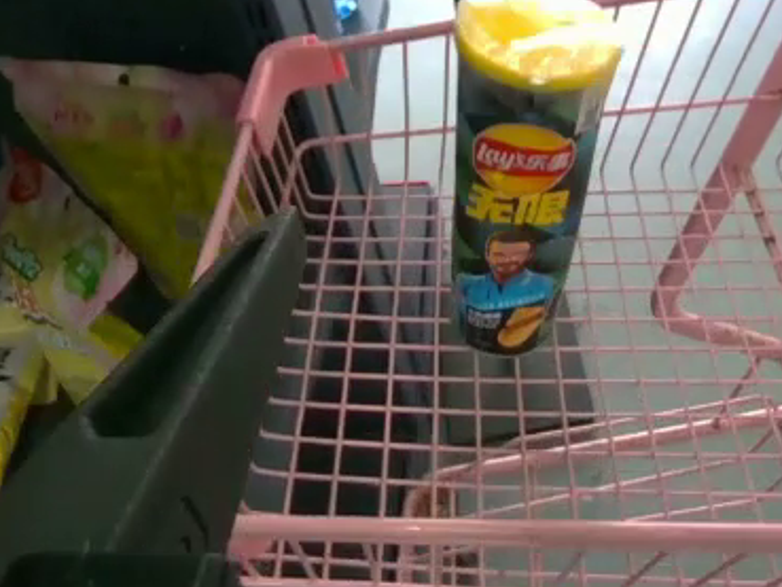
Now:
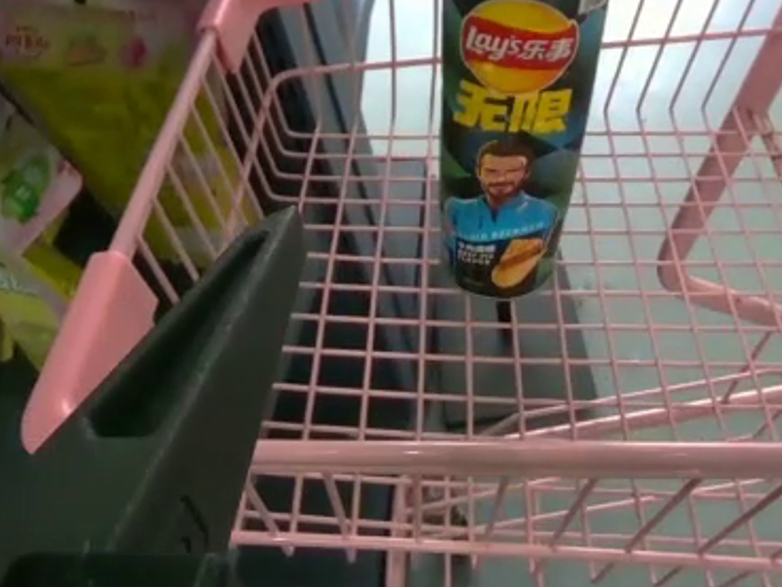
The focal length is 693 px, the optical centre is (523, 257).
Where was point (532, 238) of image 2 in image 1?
[535, 306]
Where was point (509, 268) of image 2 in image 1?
[514, 330]
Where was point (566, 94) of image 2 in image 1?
[564, 194]
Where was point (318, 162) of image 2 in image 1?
[339, 223]
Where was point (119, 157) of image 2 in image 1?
[155, 217]
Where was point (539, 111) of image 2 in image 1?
[540, 208]
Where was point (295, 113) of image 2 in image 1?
[315, 172]
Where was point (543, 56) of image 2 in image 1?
[544, 166]
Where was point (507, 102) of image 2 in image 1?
[513, 202]
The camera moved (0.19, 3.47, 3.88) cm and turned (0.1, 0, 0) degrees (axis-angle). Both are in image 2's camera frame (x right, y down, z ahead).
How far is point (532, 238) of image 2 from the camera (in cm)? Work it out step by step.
In image 1: (535, 306)
Lens distortion: small
Corrected for the turn = (535, 306) rotated by (-0.1, 0, 0) degrees = (535, 307)
Shift in y = 307 − 238 = 69 px
Pixels from centre = 307 − 257 = 50 px
Depth = (focal length × move down − pixels from centre × move ahead) ÷ shift = (693 × 3.47 − 50 × 3.88) ÷ 69 = (2404.71 − 194) ÷ 69 = 2210.71 ÷ 69 = 32.0 cm
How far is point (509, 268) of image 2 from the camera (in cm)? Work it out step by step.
In image 1: (514, 330)
Lens distortion: small
Corrected for the turn = (514, 330) rotated by (-0.1, 0, 0) degrees = (514, 331)
Shift in y = 331 − 268 = 63 px
Pixels from centre = 331 − 257 = 74 px
Depth = (focal length × move down − pixels from centre × move ahead) ÷ shift = (693 × 3.47 − 74 × 3.88) ÷ 63 = (2404.71 − 287.12) ÷ 63 = 2117.59 ÷ 63 = 33.6 cm
